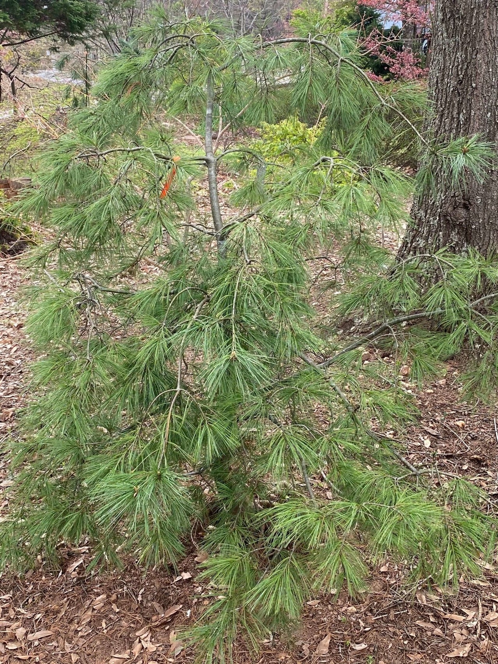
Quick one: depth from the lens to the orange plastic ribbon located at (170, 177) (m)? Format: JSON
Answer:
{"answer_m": 1.81}
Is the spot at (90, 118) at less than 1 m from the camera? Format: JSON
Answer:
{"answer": false}
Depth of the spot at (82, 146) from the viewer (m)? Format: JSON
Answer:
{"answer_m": 1.91}
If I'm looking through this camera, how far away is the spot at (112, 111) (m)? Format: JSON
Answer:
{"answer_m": 2.07}
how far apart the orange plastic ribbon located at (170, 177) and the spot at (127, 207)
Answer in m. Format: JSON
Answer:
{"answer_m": 0.13}
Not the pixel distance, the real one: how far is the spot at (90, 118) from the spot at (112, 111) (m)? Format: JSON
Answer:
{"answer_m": 0.09}
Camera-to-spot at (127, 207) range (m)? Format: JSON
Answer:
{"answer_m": 1.83}
